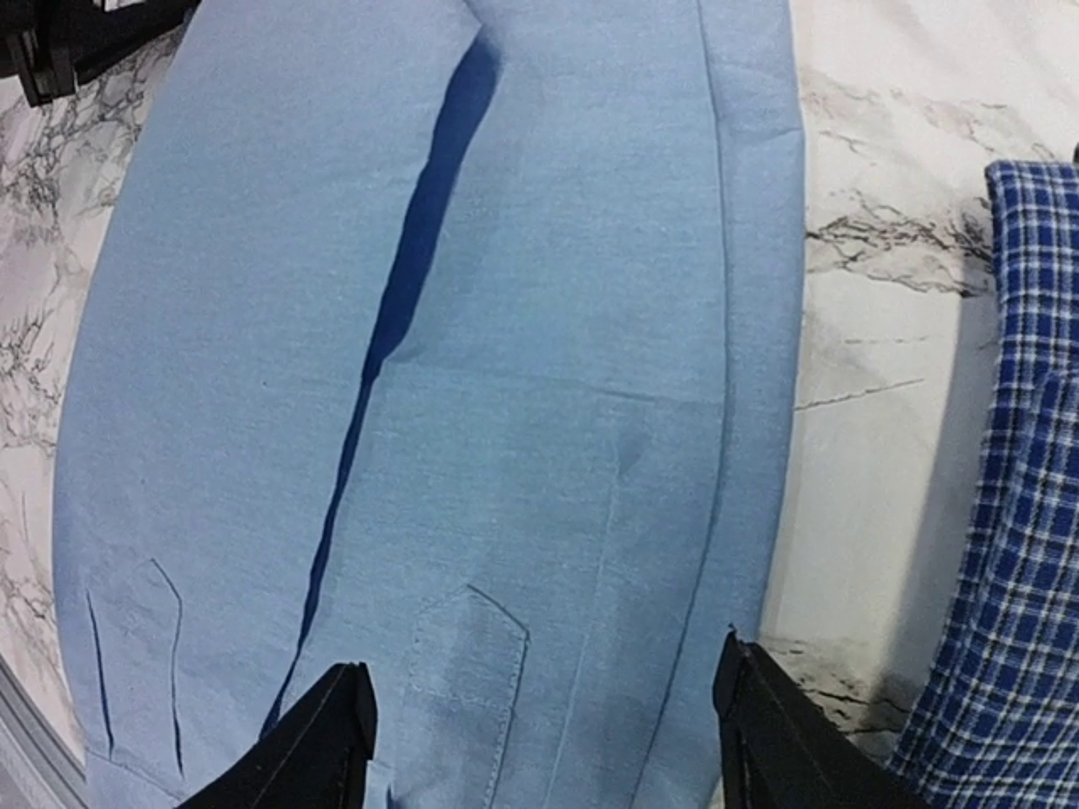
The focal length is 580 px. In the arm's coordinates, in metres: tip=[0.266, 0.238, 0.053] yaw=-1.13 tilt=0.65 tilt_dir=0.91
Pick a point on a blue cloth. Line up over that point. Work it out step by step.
Blue cloth: pixel (432, 383)
Going straight down, the gripper lands at: (588, 628)
Offset right in the image: about -0.041 m
Offset up in the image: about 0.063 m
Image right, in the arm's axes = (cos(yaw), sin(yaw)) = (cos(-1.13), sin(-1.13)) = (0.427, -0.904)
Image up, in the arm's axes = (-sin(yaw), cos(yaw)) = (0.904, 0.427)
Move = offset right * image right + offset up * image up = -0.041 * (0.427, -0.904) + 0.063 * (0.904, 0.427) = (0.039, 0.064) m
New position = tip + move = (0.266, 0.238) + (0.039, 0.064) = (0.305, 0.302) m
Distance to move = sqrt(0.039^2 + 0.064^2) = 0.075 m
Already lined up (within 0.02 m)? 0.075 >= 0.02, so no
